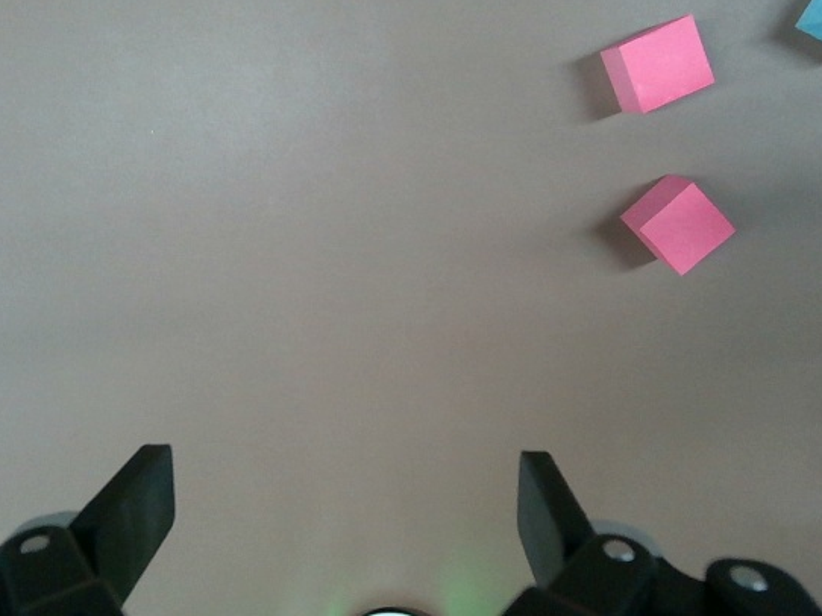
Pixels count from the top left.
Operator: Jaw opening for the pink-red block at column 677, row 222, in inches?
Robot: about 3.0 in
